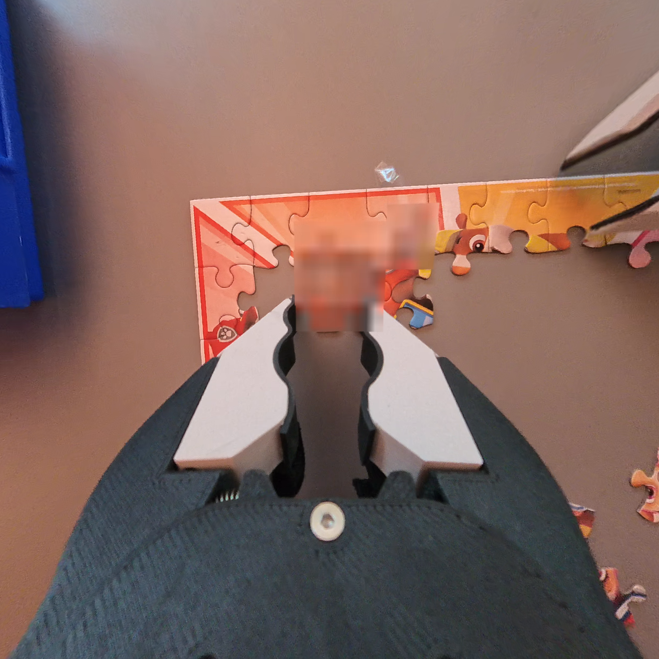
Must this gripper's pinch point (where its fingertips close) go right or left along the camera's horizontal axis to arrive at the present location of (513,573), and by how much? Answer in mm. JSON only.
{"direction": "right", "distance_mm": 29}

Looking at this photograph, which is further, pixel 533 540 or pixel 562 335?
pixel 562 335

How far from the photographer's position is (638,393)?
15.7 centimetres

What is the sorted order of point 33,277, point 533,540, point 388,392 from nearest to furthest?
point 533,540
point 388,392
point 33,277

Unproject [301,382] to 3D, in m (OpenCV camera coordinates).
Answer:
(-0.016, 0.030, 0.157)

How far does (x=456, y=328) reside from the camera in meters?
0.157

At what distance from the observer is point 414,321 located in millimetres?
156

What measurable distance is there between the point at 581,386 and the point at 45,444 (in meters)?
0.307

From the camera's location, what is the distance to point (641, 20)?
151 mm

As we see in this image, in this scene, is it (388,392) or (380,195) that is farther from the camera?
(380,195)

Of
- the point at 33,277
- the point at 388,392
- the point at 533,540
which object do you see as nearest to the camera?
the point at 533,540

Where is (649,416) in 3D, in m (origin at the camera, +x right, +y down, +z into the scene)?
(0.182, 0.050, 0.157)

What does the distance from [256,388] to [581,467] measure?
0.633 ft

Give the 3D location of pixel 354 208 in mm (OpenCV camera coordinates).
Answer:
(14, -68, 155)

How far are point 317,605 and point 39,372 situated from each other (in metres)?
0.201

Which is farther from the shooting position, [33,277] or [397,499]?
[33,277]

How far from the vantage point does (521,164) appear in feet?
0.505

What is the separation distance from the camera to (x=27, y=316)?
0.156m

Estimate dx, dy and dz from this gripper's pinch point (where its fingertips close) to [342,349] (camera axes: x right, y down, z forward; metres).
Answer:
(0.007, 0.027, 0.005)

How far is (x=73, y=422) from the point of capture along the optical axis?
0.517ft

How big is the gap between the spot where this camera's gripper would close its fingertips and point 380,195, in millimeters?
66

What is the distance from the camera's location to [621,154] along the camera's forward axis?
15.3 centimetres

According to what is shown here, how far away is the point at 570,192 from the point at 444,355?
0.114 m

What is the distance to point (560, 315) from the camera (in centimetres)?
15.6

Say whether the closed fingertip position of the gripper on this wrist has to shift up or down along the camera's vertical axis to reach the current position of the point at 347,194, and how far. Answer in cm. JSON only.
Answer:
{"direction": "up", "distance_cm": 6.0}

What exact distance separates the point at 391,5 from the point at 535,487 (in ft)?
0.756
